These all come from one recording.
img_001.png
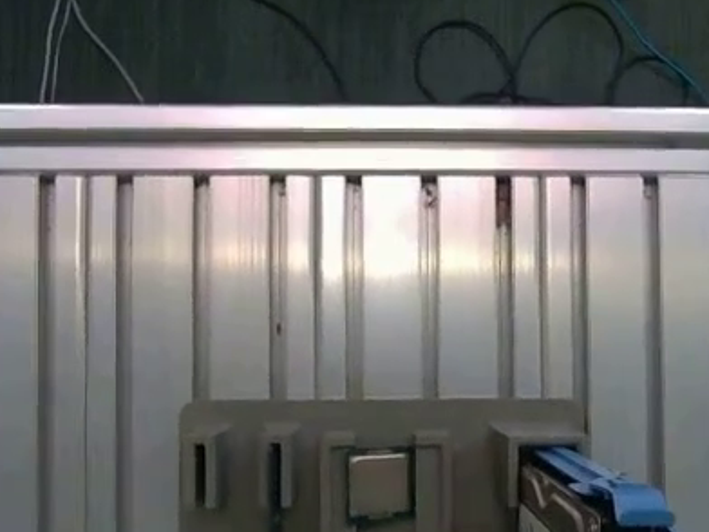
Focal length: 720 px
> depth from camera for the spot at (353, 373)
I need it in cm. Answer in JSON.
{"answer_cm": 37.8}
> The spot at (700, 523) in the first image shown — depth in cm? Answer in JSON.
{"answer_cm": 36.0}
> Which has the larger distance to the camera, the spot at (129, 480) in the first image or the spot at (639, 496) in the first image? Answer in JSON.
{"answer": "spot at (129, 480) in the first image"}
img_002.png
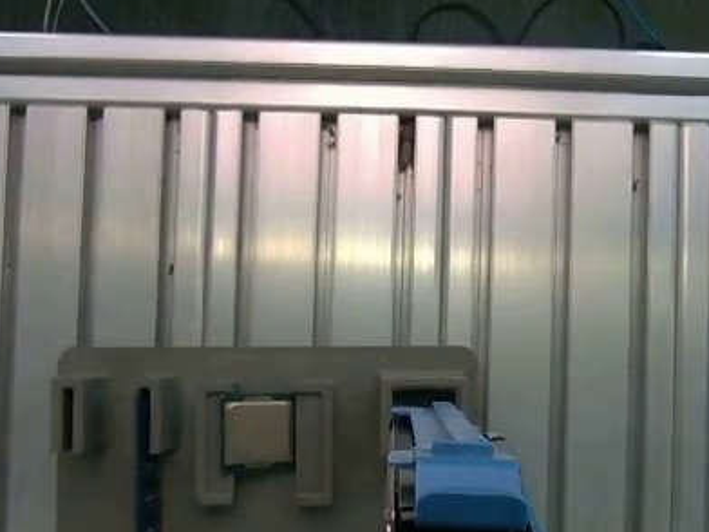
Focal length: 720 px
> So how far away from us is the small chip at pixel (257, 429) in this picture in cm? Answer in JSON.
{"answer_cm": 34.1}
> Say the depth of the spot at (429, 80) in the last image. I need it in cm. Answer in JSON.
{"answer_cm": 38.2}
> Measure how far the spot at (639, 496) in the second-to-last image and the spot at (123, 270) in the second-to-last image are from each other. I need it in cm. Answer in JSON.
{"answer_cm": 28.2}
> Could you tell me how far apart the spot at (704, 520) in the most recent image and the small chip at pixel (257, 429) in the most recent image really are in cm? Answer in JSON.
{"answer_cm": 22.9}
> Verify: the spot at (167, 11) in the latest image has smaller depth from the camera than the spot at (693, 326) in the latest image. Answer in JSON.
{"answer": false}
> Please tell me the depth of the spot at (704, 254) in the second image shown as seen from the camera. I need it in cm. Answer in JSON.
{"answer_cm": 35.7}
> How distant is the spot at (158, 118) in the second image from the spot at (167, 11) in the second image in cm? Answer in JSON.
{"answer_cm": 100.2}
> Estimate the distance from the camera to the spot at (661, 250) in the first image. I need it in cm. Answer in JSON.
{"answer_cm": 37.9}
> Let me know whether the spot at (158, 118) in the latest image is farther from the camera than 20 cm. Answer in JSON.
{"answer": true}
